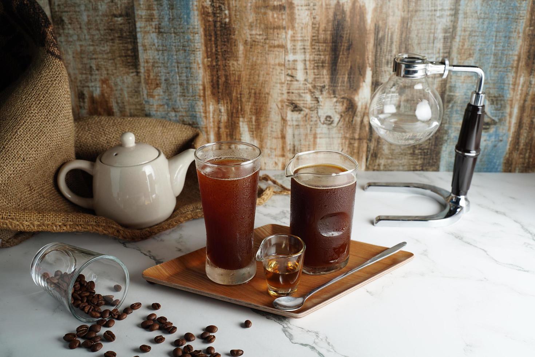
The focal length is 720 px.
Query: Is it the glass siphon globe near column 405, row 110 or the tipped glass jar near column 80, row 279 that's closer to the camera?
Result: The tipped glass jar.
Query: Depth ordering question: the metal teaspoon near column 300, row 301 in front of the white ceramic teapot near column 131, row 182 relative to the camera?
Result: Yes.
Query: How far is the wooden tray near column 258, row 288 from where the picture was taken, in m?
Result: Around 0.75m.
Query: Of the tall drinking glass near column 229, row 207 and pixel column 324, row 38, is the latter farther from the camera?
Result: Yes.
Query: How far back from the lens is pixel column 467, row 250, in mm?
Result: Around 833mm.
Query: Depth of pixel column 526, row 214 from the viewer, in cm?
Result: Around 91cm.
